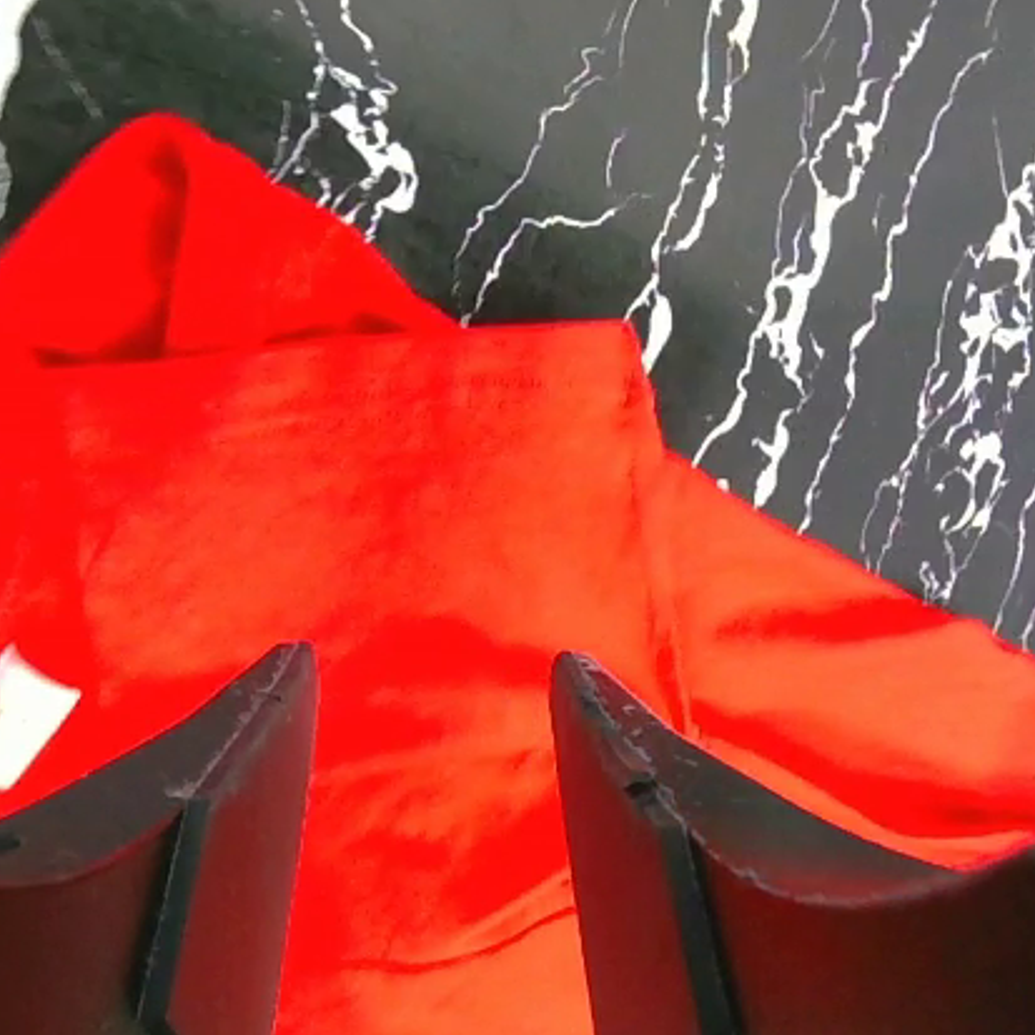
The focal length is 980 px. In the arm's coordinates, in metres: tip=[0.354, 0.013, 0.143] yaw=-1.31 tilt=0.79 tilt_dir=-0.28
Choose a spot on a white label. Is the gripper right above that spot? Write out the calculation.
White label: pixel (21, 712)
Where the gripper would land: (228, 534)
Offset right in the picture ≈ -0.053 m
Offset up in the picture ≈ -0.039 m
Picture right, in the arm's axes = (cos(yaw), sin(yaw)) = (cos(-1.31), sin(-1.31)) = (0.258, -0.966)
Picture up, in the arm's axes = (-sin(yaw), cos(yaw)) = (0.966, 0.258)
Move = offset right * picture right + offset up * picture up = -0.053 * (0.258, -0.966) + (-0.039) * (0.966, 0.258) = (-0.051, 0.041) m
New position = tip + move = (0.354, 0.013) + (-0.051, 0.041) = (0.303, 0.054) m
Length of the move = sqrt((-0.051)^2 + 0.041^2) = 0.065 m
Lined up (within 0.02 m)? 0.065 >= 0.02, so no
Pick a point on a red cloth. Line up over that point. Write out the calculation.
Red cloth: pixel (221, 444)
Where the gripper would land: (228, 534)
Offset right in the picture ≈ -0.002 m
Offset up in the picture ≈ 0.024 m
Picture right, in the arm's axes = (cos(yaw), sin(yaw)) = (cos(-1.31), sin(-1.31)) = (0.258, -0.966)
Picture up, in the arm's axes = (-sin(yaw), cos(yaw)) = (0.966, 0.258)
Move = offset right * picture right + offset up * picture up = -0.002 * (0.258, -0.966) + 0.024 * (0.966, 0.258) = (0.023, 0.008) m
New position = tip + move = (0.354, 0.013) + (0.023, 0.008) = (0.377, 0.021) m
Length of the move = sqrt(0.023^2 + 0.008^2) = 0.024 m
Lined up before the move (within 0.02 m)? 0.024 >= 0.02, so no
